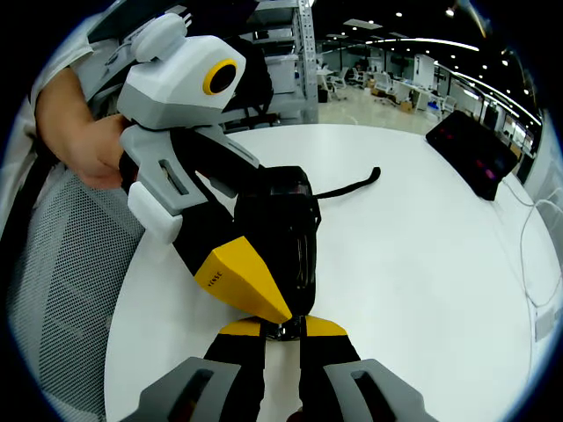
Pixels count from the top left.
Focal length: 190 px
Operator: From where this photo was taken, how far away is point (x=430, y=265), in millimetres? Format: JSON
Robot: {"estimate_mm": 144}
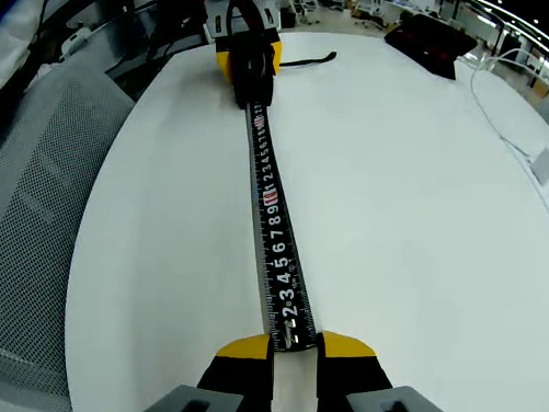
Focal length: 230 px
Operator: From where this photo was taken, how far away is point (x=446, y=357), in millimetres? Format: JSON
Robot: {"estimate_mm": 101}
